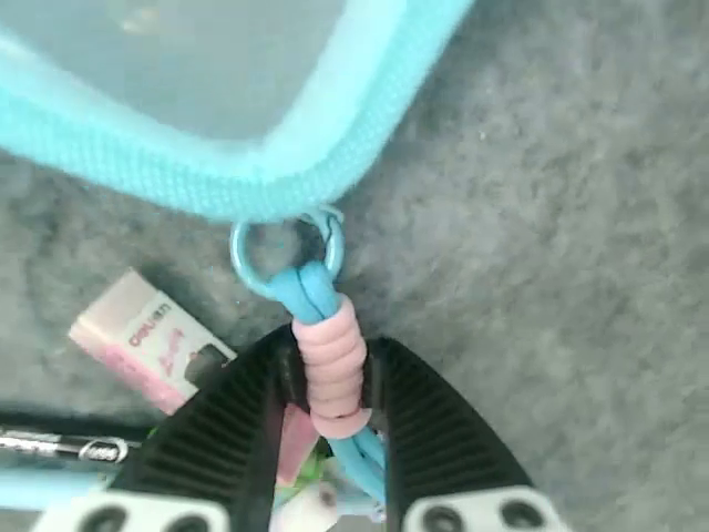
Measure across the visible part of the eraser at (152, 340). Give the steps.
Physical span ≈ 2.2 cm
Endpoints: (122, 378), (180, 307)
Apparent span = √((180 - 122)² + (378 - 307)²) = 92 px
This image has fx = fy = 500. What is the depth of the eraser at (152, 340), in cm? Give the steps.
Depth = focal length × physical span / apparent span = 500 × 2.2 / 92 = 12.0 cm
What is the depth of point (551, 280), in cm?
13.1
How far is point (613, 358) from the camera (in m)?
0.14
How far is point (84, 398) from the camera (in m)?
0.14
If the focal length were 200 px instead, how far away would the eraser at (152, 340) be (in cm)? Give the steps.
Depth = focal length × physical span / apparent span = 200 × 2.2 / 92 = 4.8 cm
